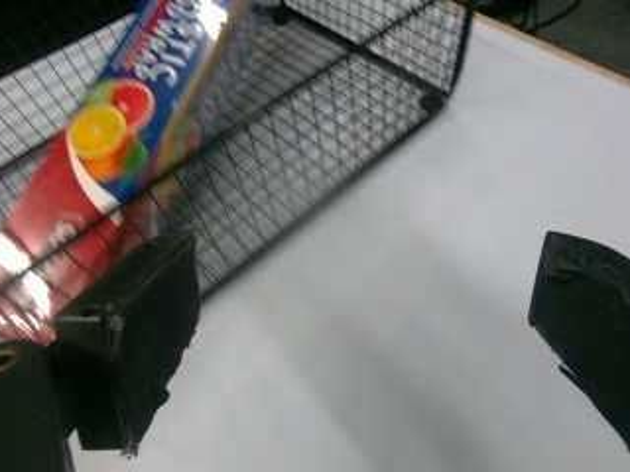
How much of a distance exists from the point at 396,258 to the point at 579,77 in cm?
22.4

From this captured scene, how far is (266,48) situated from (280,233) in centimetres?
20.2

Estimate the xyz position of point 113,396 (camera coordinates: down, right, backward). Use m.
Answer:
(0.024, -0.030, -0.064)

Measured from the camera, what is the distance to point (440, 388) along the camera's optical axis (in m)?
0.218

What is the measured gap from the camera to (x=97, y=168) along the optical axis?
217 mm

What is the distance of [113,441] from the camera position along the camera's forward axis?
0.067m

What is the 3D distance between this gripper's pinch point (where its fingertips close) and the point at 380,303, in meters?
0.140

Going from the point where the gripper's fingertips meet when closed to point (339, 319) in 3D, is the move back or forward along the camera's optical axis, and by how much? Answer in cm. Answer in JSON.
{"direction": "forward", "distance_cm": 13.1}

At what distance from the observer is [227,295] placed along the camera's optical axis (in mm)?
257

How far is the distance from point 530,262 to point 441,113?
135 mm

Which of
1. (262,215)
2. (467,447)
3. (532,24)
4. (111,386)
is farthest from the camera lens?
(532,24)

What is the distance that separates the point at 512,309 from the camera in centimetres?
23.7

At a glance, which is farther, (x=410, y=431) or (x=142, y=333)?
(x=410, y=431)

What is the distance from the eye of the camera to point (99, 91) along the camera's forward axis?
231 millimetres

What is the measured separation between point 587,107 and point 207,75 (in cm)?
27.5

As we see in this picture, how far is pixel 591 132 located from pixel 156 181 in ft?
0.971

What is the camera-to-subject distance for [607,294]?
7.0 centimetres

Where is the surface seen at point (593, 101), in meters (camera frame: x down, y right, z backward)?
(-0.102, 0.211, -0.318)

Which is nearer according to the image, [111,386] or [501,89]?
[111,386]

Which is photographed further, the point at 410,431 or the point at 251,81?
the point at 251,81

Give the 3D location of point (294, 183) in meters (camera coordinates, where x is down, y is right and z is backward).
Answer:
(-0.036, -0.014, -0.299)

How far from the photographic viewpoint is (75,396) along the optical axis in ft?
0.212

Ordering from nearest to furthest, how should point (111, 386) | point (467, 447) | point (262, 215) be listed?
1. point (111, 386)
2. point (467, 447)
3. point (262, 215)

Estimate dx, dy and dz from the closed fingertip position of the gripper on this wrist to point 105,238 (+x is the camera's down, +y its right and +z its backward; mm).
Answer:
(-7, -107, -85)

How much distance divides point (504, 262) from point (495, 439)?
100 millimetres

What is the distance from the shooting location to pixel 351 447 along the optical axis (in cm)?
20.8

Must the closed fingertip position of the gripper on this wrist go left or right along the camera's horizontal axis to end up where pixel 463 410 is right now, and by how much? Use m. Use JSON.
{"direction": "right", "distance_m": 0.064}
